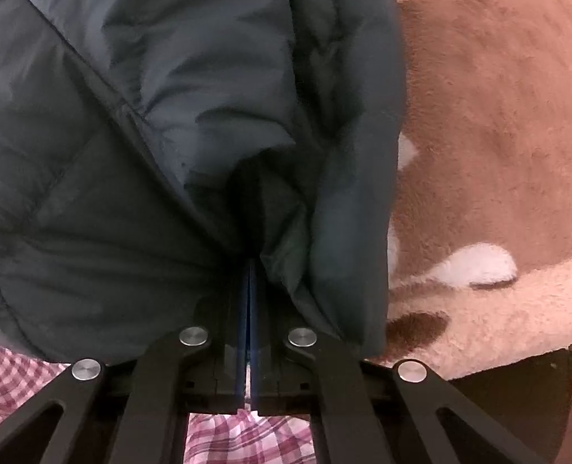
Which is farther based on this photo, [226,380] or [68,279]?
[68,279]

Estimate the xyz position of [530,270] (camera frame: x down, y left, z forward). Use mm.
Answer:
(18, -93, 108)

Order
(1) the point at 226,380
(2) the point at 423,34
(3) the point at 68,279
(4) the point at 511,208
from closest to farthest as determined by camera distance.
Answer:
1. (1) the point at 226,380
2. (3) the point at 68,279
3. (4) the point at 511,208
4. (2) the point at 423,34

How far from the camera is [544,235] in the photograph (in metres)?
0.11

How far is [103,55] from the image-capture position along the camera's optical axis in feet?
0.26

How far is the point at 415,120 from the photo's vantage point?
13.2 centimetres

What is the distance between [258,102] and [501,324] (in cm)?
11.4

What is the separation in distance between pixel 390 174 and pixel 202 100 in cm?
5.4

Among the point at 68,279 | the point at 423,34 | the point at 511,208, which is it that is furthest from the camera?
the point at 423,34

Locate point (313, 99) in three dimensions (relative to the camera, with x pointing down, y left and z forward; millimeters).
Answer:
(-38, -9, 97)

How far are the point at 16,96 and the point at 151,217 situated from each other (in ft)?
0.20

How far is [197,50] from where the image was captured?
0.08 m

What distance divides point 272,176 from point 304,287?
0.108ft

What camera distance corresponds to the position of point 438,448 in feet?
0.16

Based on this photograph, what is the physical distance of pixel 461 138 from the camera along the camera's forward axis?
0.12 meters

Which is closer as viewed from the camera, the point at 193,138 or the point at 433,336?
the point at 193,138

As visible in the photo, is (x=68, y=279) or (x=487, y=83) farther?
(x=487, y=83)

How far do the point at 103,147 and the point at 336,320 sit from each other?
0.09m

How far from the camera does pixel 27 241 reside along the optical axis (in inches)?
3.51

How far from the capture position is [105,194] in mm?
92

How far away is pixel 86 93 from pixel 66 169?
0.079 feet

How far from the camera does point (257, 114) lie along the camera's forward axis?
0.08 metres

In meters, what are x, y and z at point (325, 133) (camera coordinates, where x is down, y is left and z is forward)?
(-0.028, -0.012, 0.098)
